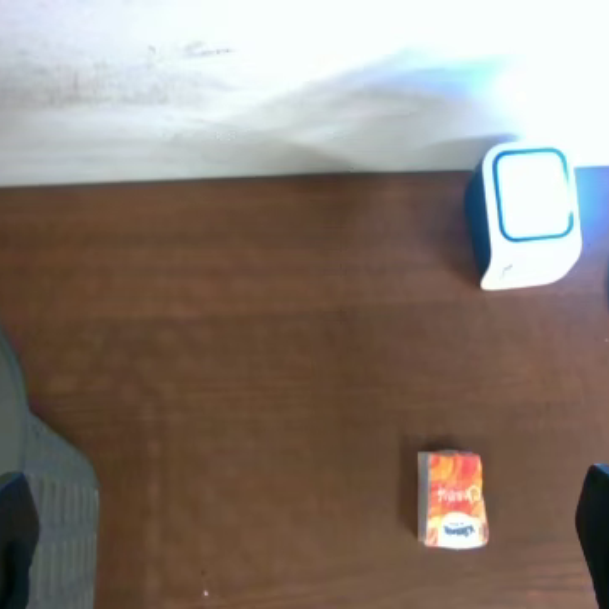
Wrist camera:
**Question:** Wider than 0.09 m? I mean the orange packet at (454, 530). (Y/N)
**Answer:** N.

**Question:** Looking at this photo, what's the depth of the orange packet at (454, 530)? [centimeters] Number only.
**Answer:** 45.5

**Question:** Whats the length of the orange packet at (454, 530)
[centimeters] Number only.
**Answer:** 7.8

